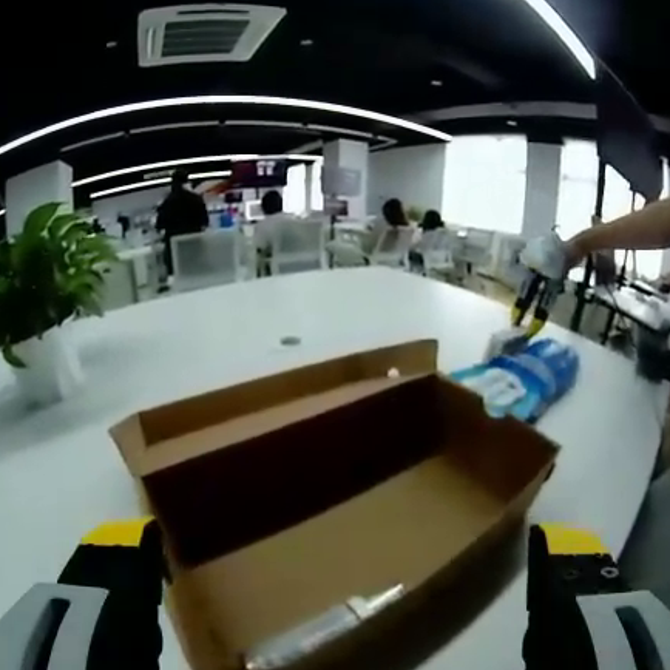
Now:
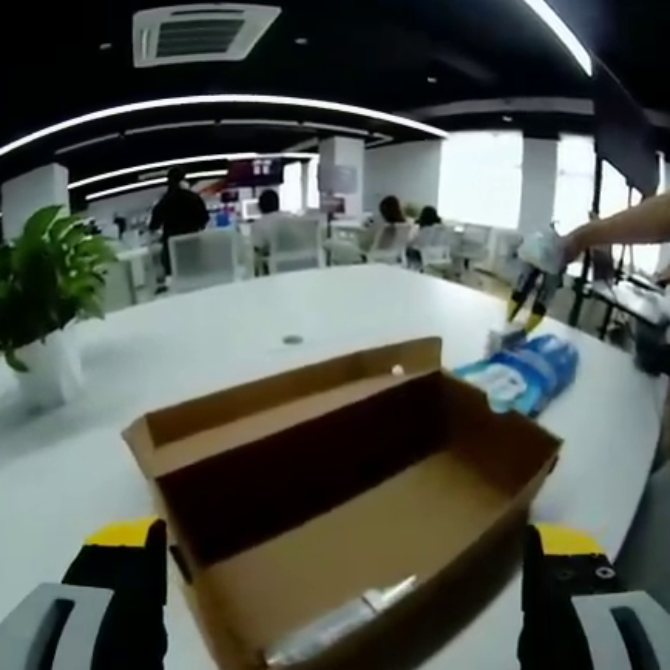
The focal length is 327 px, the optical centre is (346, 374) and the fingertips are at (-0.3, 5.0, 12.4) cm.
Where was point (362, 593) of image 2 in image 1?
[347, 600]
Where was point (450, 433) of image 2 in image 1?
[445, 437]
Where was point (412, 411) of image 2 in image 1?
[407, 414]
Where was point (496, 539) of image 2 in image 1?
[489, 545]
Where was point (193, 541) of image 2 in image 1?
[177, 541]
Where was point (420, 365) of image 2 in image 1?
[416, 367]
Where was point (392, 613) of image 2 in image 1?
[377, 621]
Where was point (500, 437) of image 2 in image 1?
[496, 442]
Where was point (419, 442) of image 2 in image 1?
[414, 445]
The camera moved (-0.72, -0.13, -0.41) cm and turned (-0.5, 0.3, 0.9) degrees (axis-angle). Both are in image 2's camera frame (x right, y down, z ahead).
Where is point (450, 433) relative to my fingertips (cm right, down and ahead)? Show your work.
Same point in image 1: (445, 437)
Lens distortion: small
With the camera's turn undone = (445, 437) rotated by (0.5, -0.3, -0.9) degrees = (444, 432)
Parallax in x = 444 - 450 = -6 px, too small to triangulate
Estimated depth: about 34.5 cm
Right of the camera: about 11.5 cm
Down from the camera: about 6.4 cm
Offset = (right, down, depth) - fingertips = (11.5, 6.4, 34.5) - (-0.3, 5.0, 12.4) = (11.8, 1.4, 22.1) cm
Between the fingers? no
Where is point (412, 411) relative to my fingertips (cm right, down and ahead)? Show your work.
Same point in image 1: (407, 414)
Lens distortion: small
With the camera's turn undone = (407, 414) rotated by (0.5, -0.3, -0.9) degrees = (406, 410)
Parallax in x = 406 - 412 = -6 px, too small to triangulate
Estimated depth: about 33.2 cm
Right of the camera: about 6.9 cm
Down from the camera: about 3.8 cm
Offset = (right, down, depth) - fingertips = (6.9, 3.8, 33.2) - (-0.3, 5.0, 12.4) = (7.2, -1.2, 20.8) cm
Between the fingers? no
